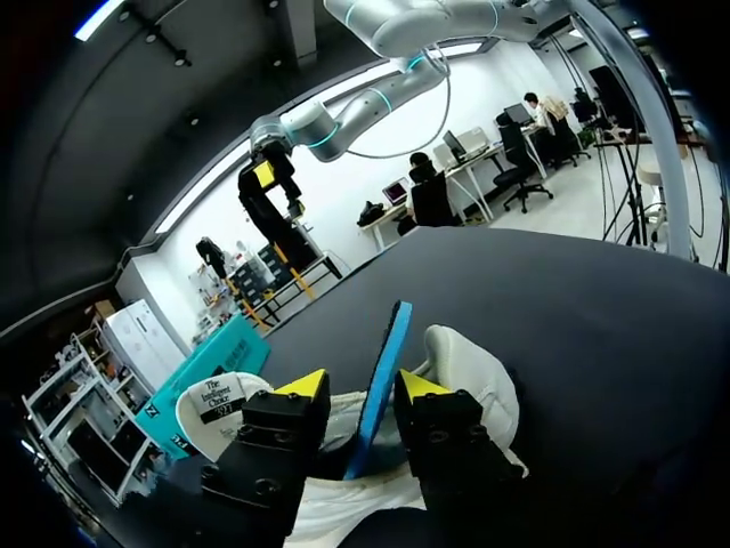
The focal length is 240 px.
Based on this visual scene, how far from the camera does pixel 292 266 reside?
8.269 feet

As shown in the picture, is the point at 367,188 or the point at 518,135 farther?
the point at 367,188

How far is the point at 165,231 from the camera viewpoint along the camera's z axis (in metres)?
2.64

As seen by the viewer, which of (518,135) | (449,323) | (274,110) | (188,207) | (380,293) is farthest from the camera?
(188,207)

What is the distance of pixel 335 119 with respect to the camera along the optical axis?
1.749 ft

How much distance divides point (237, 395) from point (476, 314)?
0.935 feet

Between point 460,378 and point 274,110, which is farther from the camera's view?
point 274,110

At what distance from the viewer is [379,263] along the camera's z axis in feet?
2.76

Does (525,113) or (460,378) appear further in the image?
(525,113)

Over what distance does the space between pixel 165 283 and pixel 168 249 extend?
0.56 meters

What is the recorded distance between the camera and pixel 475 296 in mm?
327

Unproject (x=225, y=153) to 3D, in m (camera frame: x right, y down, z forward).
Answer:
(-1.776, -1.631, 2.426)

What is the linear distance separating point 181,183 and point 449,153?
3.78m

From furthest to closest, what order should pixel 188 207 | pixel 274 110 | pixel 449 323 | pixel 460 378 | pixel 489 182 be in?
pixel 489 182, pixel 188 207, pixel 274 110, pixel 449 323, pixel 460 378

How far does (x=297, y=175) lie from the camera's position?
9.552ft

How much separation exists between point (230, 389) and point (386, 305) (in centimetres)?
39.2

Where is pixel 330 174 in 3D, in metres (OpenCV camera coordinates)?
(-0.432, -1.395, 2.944)

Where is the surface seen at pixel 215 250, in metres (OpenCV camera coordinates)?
(-1.672, -0.333, 2.346)

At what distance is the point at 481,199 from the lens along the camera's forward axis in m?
2.75

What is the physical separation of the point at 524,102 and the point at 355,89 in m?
3.13

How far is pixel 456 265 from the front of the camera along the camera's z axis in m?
0.45

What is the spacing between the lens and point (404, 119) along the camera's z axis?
2.86 m

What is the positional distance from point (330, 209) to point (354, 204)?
1.046ft
